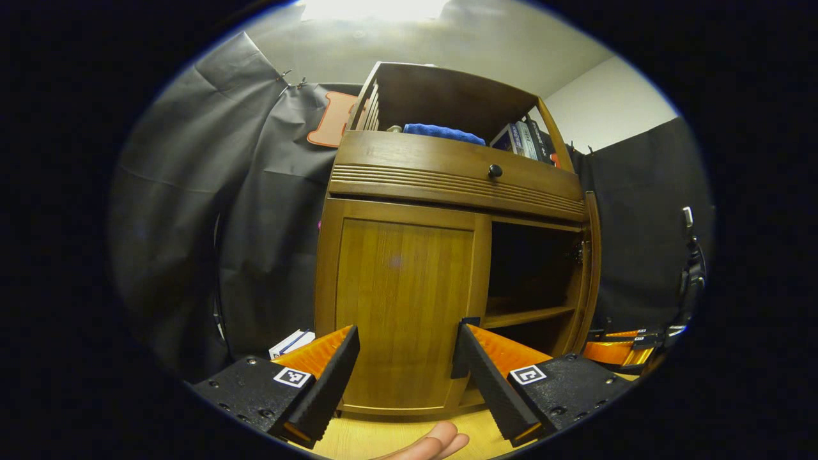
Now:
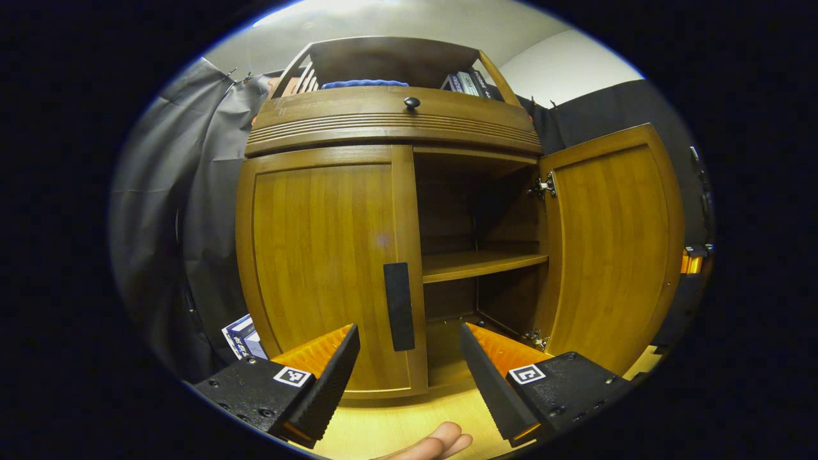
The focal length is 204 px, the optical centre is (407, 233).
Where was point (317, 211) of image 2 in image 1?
[407, 266]
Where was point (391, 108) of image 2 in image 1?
[475, 173]
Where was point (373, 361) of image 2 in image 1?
[423, 386]
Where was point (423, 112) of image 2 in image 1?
[502, 180]
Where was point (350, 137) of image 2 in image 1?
[440, 200]
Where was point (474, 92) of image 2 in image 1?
[532, 148]
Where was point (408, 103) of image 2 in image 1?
[491, 170]
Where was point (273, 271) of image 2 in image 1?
[353, 312]
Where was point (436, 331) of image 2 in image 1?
hidden
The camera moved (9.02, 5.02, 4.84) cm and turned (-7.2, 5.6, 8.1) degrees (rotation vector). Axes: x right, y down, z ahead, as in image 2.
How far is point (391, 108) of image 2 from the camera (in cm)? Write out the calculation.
Match in image 1: (475, 173)
Lens distortion: too large to triangulate
Depth ~ 25.8 cm
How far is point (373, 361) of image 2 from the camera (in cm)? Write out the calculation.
Match in image 1: (423, 386)
Lens distortion: too large to triangulate
Depth ~ 24.8 cm
